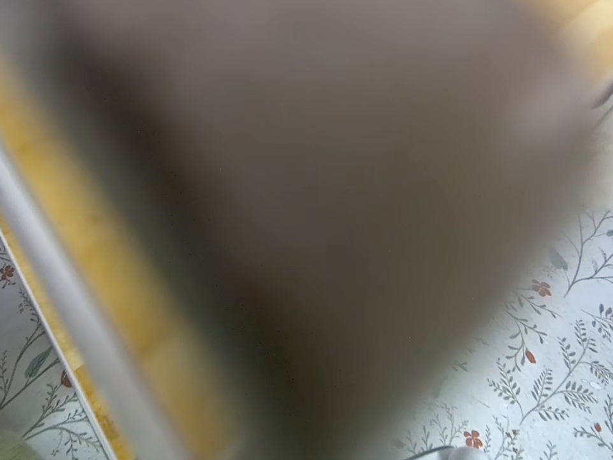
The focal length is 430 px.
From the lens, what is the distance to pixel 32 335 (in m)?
0.328

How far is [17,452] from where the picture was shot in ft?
0.692

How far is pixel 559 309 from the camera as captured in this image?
485 millimetres

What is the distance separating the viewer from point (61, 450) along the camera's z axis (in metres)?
0.292

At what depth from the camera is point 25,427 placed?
294 millimetres

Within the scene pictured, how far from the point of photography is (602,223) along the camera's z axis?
565 millimetres

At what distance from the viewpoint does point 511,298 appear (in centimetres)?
47.2

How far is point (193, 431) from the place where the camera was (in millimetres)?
53
